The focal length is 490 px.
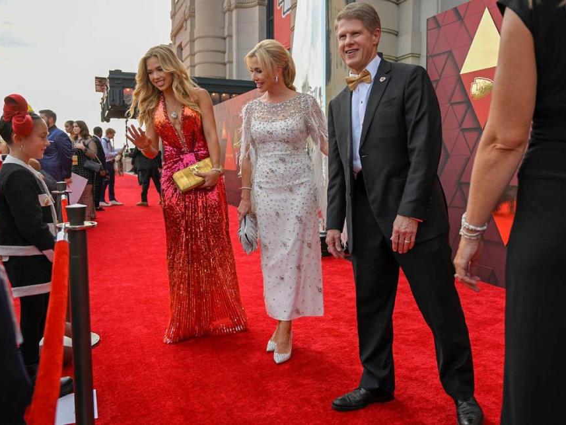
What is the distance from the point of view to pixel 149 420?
88.7 inches

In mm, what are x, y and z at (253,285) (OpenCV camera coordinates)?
(-273, 684, 4637)

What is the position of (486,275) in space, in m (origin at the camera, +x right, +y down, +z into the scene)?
(1.78, 0.55, 4.29)

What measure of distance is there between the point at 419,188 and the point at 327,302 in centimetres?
218

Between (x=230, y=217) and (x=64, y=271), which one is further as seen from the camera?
(x=230, y=217)

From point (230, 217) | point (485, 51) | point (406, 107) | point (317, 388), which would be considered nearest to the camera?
point (406, 107)

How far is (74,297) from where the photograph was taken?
1646 mm

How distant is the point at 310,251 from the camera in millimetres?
3006

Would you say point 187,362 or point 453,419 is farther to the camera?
point 187,362

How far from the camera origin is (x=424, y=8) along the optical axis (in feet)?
27.5

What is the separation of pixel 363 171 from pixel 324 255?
142 inches

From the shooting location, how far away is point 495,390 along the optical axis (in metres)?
2.41

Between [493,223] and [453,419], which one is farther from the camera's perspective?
[493,223]

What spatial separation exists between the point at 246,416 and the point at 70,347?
1.25m

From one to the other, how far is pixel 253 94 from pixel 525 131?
7894 millimetres

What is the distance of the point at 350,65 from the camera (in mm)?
2145

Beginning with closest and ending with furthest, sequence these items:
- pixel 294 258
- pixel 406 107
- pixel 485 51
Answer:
pixel 406 107
pixel 294 258
pixel 485 51

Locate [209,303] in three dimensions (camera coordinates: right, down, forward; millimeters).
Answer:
(-493, 609, 3317)

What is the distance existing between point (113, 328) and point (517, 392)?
9.57 ft

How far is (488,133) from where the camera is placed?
1.19 m

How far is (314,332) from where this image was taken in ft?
10.9

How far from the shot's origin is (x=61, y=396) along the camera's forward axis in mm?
2473

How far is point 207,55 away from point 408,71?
21577 millimetres
